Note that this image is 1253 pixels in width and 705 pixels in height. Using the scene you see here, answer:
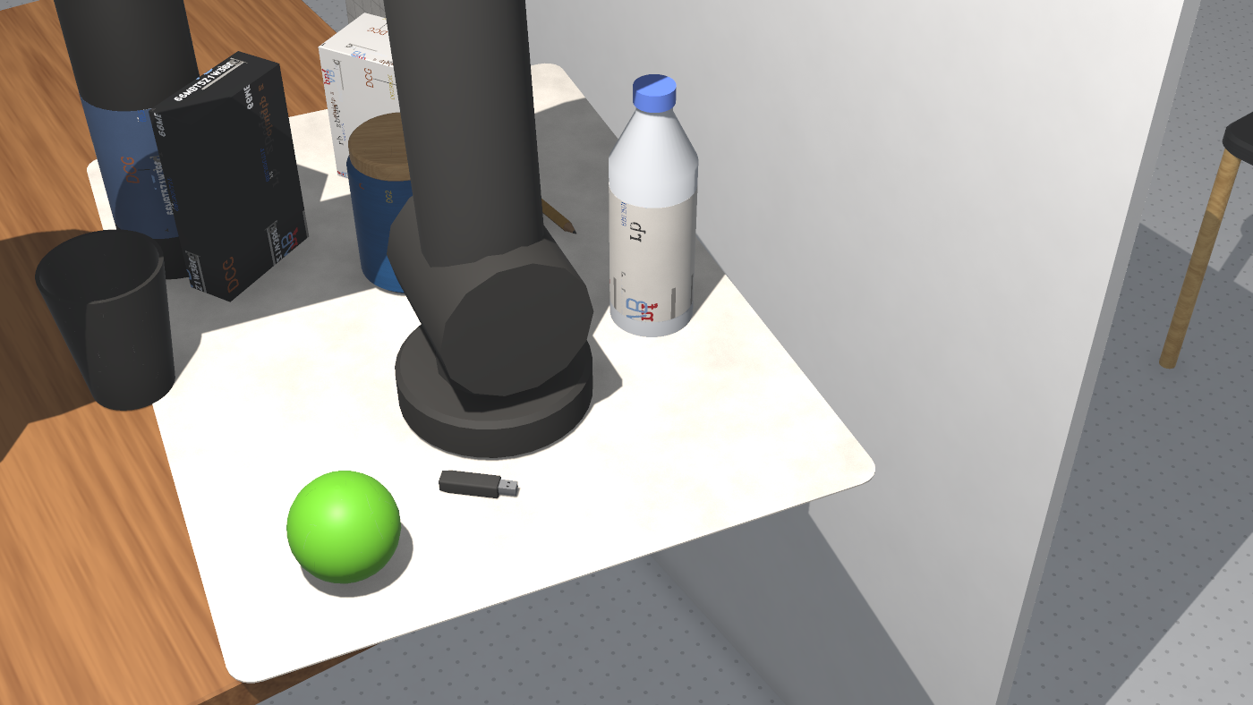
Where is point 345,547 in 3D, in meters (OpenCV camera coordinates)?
(-0.171, 0.119, 0.899)

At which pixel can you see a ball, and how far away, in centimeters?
(344, 527), 89.8 centimeters

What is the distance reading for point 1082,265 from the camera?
48.10 inches

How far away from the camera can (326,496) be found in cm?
90.5

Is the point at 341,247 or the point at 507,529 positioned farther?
the point at 341,247

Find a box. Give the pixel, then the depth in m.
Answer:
(231, 174), 1.112 m

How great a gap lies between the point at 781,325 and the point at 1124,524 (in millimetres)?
888

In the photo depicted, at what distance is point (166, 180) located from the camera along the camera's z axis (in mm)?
1108

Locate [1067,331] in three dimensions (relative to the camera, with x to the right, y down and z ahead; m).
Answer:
(0.376, -0.018, 1.266)

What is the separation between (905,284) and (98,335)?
2.495ft

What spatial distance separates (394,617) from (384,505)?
2.80 inches

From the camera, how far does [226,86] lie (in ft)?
3.591

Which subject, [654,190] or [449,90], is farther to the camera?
[654,190]

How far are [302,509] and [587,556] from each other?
185 millimetres

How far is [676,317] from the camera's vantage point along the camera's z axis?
1123 mm

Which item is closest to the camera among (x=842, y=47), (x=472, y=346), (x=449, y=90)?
(x=449, y=90)

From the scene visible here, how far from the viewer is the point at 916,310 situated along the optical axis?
143.6 centimetres

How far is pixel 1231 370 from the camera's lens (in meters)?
2.525

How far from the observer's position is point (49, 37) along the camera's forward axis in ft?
4.877
